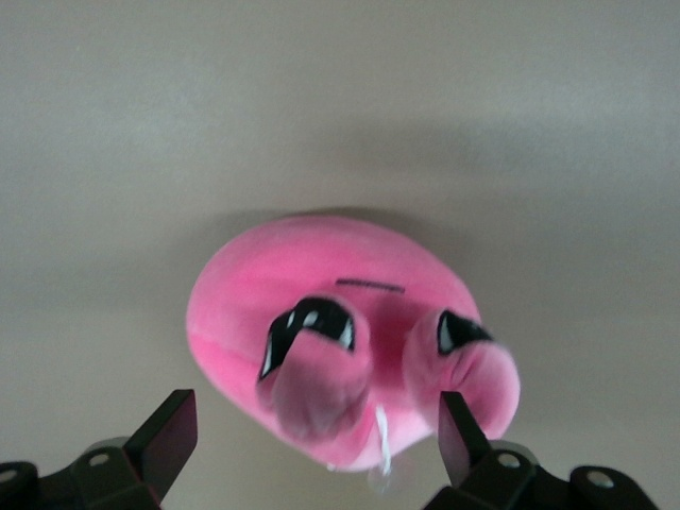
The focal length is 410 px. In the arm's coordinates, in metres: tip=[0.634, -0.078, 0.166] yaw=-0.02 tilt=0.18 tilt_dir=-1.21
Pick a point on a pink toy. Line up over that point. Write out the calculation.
Pink toy: pixel (329, 324)
Going straight down, the gripper lands at: (317, 392)
Offset right in the image ≈ 0.008 m
Offset up in the image ≈ 0.022 m
Image right, in the arm's axes = (cos(yaw), sin(yaw)) = (cos(-0.02), sin(-0.02)) = (1.000, -0.020)
Image up, in the arm's axes = (-sin(yaw), cos(yaw)) = (0.020, 1.000)
Move = offset right × image right + offset up × image up = 0.008 × (1.000, -0.020) + 0.022 × (0.020, 1.000) = (0.008, 0.022) m
New position = tip + move = (0.634, -0.078) + (0.008, 0.022) = (0.642, -0.056) m
Distance to move = √(0.008² + 0.022²) = 0.023 m
Lined up before moving (within 0.02 m)? 0.023 ≥ 0.02, so no
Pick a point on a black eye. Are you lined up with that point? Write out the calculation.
Black eye: pixel (457, 332)
Going straight down, the gripper lands at: (317, 392)
Offset right in the image ≈ 0.066 m
Offset up in the image ≈ 0.020 m
Image right, in the arm's axes = (cos(yaw), sin(yaw)) = (cos(-0.02), sin(-0.02)) = (1.000, -0.020)
Image up, in the arm's axes = (-sin(yaw), cos(yaw)) = (0.020, 1.000)
Move = offset right × image right + offset up × image up = 0.066 × (1.000, -0.020) + 0.020 × (0.020, 1.000) = (0.066, 0.019) m
New position = tip + move = (0.634, -0.078) + (0.066, 0.019) = (0.700, -0.059) m
Distance to move = √(0.066² + 0.019²) = 0.069 m
Lined up (within 0.02 m)? 0.069 ≥ 0.02, so no
